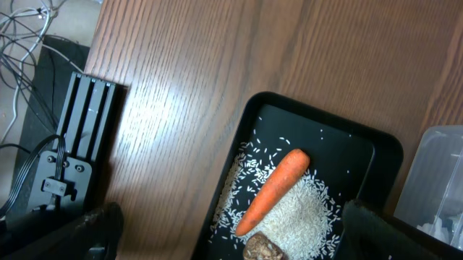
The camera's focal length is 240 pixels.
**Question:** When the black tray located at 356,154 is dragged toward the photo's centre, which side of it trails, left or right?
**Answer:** right

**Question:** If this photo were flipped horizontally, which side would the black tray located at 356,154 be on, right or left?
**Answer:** left

